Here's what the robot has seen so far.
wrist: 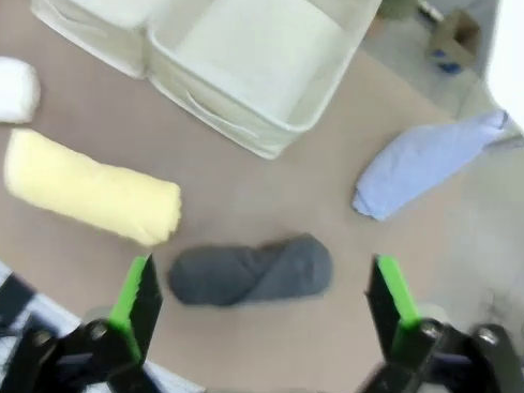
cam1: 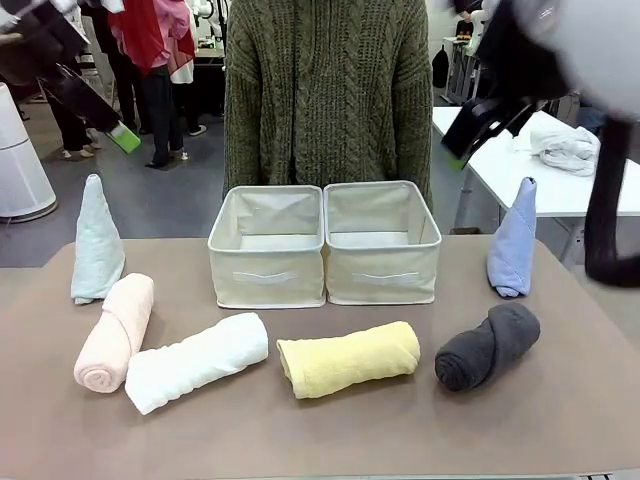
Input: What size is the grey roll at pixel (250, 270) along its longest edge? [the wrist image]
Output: 20.9cm.
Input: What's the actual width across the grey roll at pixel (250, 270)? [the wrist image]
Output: 7.1cm.
